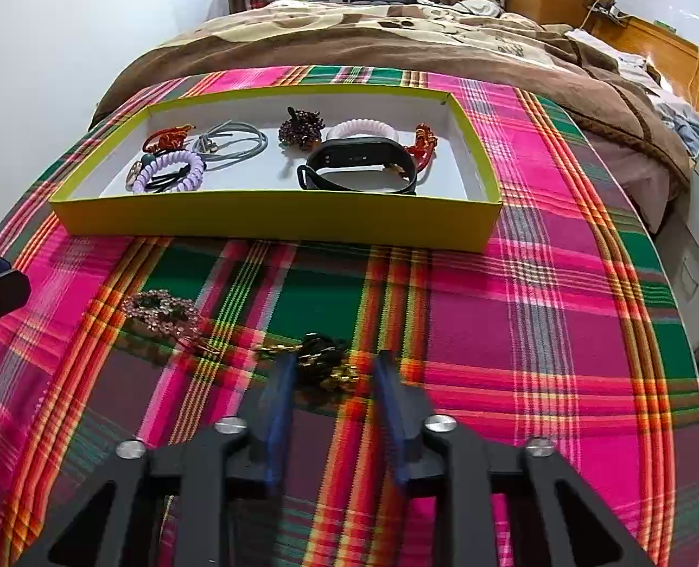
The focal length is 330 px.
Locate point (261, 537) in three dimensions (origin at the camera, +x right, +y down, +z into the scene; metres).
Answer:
(-0.029, 0.088, 0.087)

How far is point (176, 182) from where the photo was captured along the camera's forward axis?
20.4cm

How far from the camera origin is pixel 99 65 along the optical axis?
101.7cm

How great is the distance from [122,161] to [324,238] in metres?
0.213

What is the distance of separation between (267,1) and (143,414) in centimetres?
293.8

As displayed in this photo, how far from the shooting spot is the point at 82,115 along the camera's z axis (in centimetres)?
103.7

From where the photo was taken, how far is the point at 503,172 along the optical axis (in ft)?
0.705

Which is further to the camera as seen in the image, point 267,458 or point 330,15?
point 330,15

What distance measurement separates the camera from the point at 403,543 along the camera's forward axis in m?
0.087

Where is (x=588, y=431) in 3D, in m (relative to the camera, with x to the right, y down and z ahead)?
(0.104, 0.063, 0.106)

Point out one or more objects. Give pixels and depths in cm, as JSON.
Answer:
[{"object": "yellow box", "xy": [274, 224], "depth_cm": 16.1}]

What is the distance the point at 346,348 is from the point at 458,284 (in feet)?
0.206

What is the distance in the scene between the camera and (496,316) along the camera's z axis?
143 millimetres

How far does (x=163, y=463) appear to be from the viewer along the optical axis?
65 millimetres

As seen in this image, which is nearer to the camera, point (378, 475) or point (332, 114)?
point (378, 475)

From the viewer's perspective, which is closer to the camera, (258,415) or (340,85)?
(258,415)

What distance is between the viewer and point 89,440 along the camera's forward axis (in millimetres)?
101

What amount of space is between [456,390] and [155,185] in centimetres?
22.6
